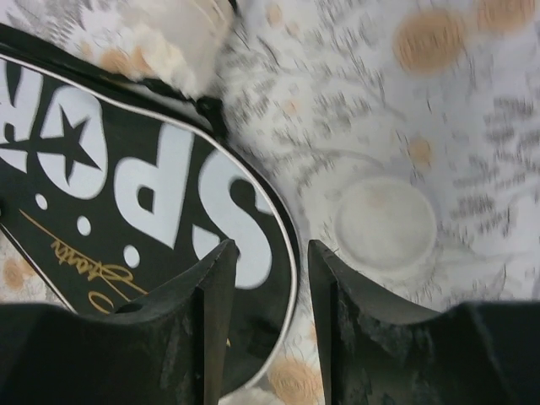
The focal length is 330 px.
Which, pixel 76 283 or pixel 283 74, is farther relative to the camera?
pixel 76 283

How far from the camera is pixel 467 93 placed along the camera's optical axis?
19.4 cm

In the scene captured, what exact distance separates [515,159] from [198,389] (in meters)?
0.205

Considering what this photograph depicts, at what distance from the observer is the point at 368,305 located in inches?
2.97

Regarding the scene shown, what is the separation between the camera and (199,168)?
0.251 metres

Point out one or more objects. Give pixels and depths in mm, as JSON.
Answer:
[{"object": "black cover", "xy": [127, 194], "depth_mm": 290}]

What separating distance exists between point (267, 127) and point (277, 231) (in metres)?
0.078

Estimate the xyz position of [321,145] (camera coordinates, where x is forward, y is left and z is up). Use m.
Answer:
(0.232, -0.033, 0.042)

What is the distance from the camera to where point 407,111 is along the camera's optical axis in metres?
0.208

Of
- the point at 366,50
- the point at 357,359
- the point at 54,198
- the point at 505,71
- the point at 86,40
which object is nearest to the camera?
the point at 357,359

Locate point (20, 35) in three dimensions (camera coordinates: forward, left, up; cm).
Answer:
(33.7, 26.0, 17.5)

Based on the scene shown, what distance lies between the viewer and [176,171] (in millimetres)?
261

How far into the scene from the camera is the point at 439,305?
0.213m

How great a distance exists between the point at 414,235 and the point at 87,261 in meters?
0.298

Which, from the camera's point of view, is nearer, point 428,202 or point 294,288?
point 428,202

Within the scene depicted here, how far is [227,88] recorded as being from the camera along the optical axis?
256 mm

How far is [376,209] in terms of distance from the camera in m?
0.222

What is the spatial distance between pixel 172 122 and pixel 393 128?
0.528ft
